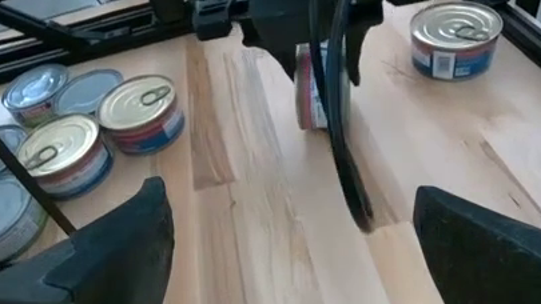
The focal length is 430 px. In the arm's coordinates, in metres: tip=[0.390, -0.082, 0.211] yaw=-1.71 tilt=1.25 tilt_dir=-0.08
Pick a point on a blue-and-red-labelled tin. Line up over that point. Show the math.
Blue-and-red-labelled tin: at (140, 116)
Where the gripper would land: below the picture
Error right in the picture ≈ -0.161 m
Error up in the picture ≈ 0.266 m
Picture right, in the arm's axes = (cos(yaw), sin(yaw)) = (cos(-1.71), sin(-1.71)) = (-0.139, -0.990)
Picture up, in the arm's axes = (-sin(yaw), cos(yaw)) = (0.990, -0.139)
Move = error right * picture right + error up * picture up = -0.161 * (-0.139, -0.990) + 0.266 * (0.990, -0.139) = (0.286, 0.122) m
Target = tip + move = (0.390, -0.082) + (0.286, 0.122) = (0.676, 0.040) m
Distance to move = sqrt(0.286^2 + 0.122^2) = 0.311 m
Already lined up (within 0.02 m)? 0.311 >= 0.02, so no
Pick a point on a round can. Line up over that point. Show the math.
Round can: at (456, 30)
Where the gripper would land: below the picture
Error right in the picture ≈ 0.160 m
Error up in the picture ≈ 0.320 m
Picture right, in the arm's axes = (cos(yaw), sin(yaw)) = (cos(-1.71), sin(-1.71)) = (-0.139, -0.990)
Picture up, in the arm's axes = (-sin(yaw), cos(yaw)) = (0.990, -0.139)
Move = error right * picture right + error up * picture up = 0.160 * (-0.139, -0.990) + 0.320 * (0.990, -0.139) = (0.295, -0.203) m
Target = tip + move = (0.390, -0.082) + (0.295, -0.203) = (0.685, -0.285) m
Distance to move = sqrt(0.295^2 + (-0.203)^2) = 0.358 m
Already lined up (within 0.02 m)? 0.358 >= 0.02, so no
